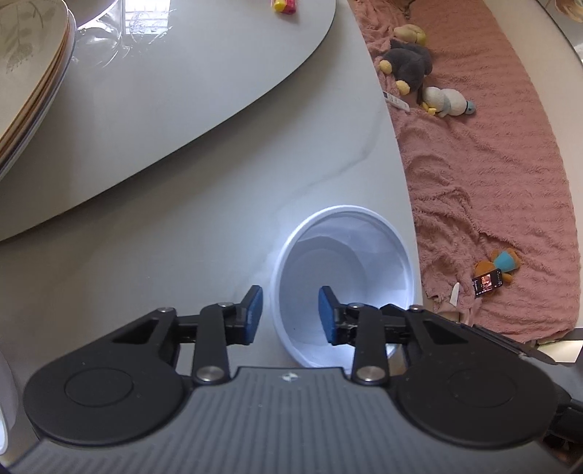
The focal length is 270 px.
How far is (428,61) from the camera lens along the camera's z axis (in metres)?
0.890

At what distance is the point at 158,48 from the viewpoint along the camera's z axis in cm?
16.5

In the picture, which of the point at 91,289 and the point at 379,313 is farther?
the point at 91,289

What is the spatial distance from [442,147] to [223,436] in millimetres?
1133

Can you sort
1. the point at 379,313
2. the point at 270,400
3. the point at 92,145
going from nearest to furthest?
the point at 270,400 → the point at 379,313 → the point at 92,145

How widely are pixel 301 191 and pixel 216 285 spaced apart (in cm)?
9.8

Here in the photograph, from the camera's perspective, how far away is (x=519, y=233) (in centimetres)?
81.5

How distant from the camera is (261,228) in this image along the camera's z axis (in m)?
0.200

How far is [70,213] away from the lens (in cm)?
14.3

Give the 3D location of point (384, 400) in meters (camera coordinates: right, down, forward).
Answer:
(0.021, 0.038, 0.050)

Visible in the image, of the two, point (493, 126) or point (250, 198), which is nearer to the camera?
point (250, 198)

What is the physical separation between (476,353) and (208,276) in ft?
0.533

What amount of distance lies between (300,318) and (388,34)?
127.1cm

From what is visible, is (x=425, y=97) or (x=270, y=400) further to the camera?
(x=425, y=97)

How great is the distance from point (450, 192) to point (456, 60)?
2.401 feet

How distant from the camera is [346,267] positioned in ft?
0.690

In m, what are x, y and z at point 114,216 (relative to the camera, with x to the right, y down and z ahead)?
(-0.119, -0.010, 0.157)

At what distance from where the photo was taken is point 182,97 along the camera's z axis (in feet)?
0.554

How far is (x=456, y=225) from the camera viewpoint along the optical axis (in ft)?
2.845

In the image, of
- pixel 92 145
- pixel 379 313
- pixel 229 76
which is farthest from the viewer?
pixel 229 76

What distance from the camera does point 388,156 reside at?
0.269m

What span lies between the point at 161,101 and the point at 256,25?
0.128 metres

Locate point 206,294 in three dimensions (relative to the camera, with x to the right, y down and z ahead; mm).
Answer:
(-58, 43, 177)
